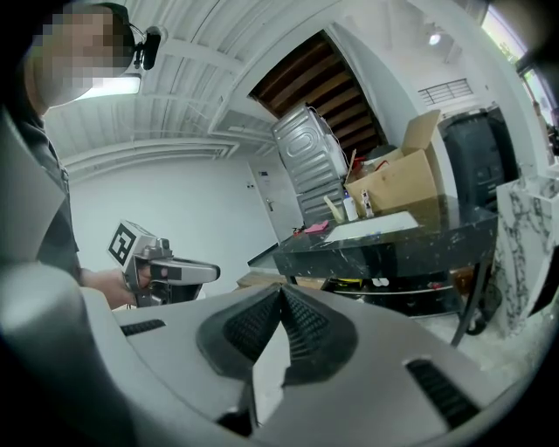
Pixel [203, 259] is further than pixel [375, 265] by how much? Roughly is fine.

Approx. 1.4 m.

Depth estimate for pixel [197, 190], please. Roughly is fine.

Approx. 2.0 m.

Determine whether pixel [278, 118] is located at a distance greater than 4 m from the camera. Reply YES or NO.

NO.

